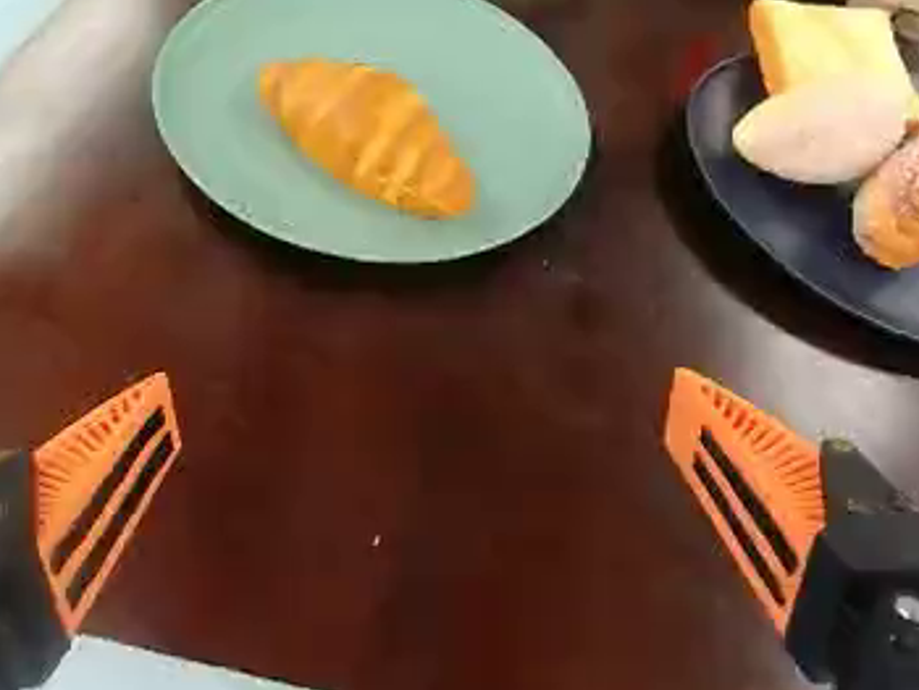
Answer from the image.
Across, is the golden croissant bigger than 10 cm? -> No.
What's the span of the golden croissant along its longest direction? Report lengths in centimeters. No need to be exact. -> 14
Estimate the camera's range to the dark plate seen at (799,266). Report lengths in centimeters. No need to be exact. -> 37
